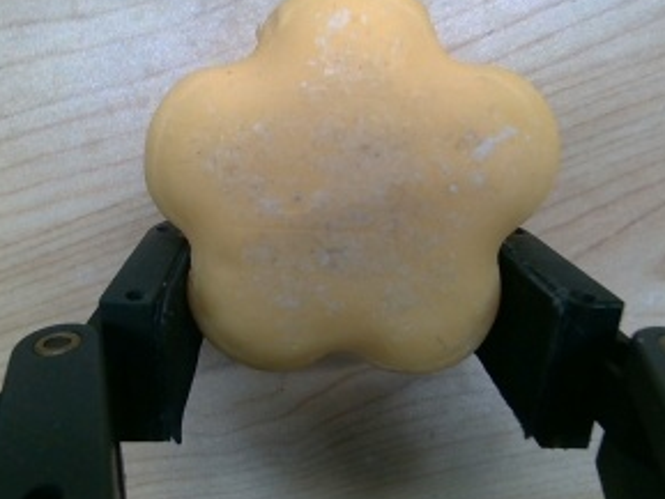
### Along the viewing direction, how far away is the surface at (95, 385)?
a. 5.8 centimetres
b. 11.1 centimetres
a

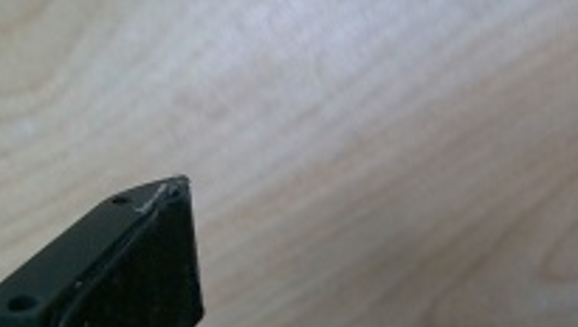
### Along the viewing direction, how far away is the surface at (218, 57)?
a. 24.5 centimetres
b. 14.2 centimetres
b

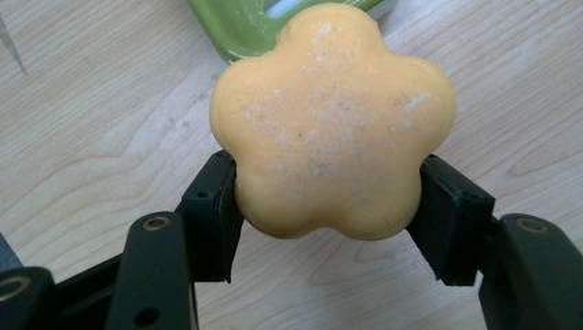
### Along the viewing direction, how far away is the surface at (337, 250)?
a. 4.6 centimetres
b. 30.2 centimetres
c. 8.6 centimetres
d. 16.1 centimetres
d

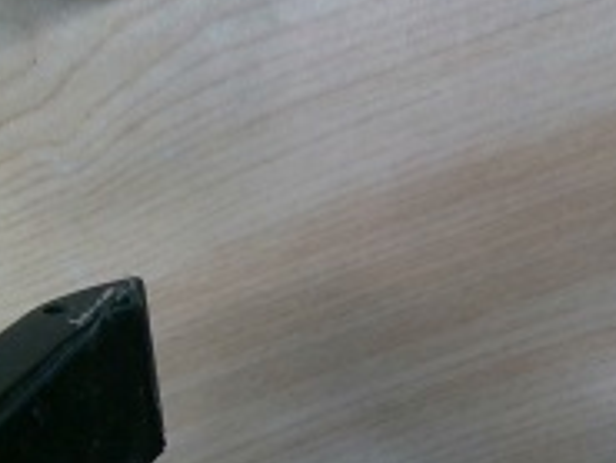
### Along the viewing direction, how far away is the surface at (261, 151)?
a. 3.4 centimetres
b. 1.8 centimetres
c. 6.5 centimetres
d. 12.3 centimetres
d

